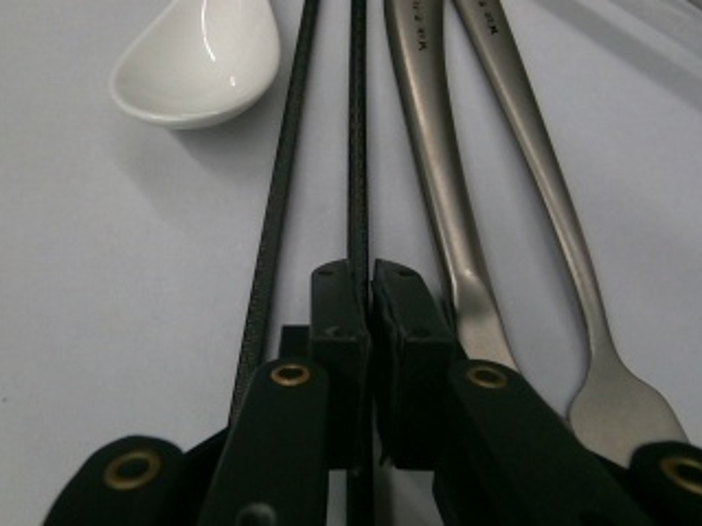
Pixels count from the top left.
> how far away is the metal cutlery near (442,165) from the camera in this shot
(Unit: millimetres)
approx. 121 millimetres
> Find the distance between the white spoon near (200,60) and the camera. (Unit: millimetres)
approx. 128 millimetres
> Less than 63 millimetres from the camera: is that where point (330,204) is?
no
> For point (14,483) and point (545,62), which is farther from the camera?
point (545,62)
> Depth estimate for point (411,123), please. (Unit: millimetres)
approx. 128 millimetres
